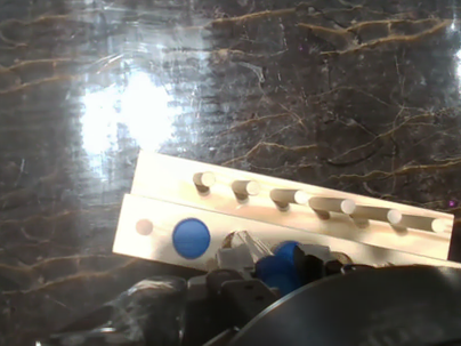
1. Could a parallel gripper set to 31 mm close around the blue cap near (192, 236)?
Yes.
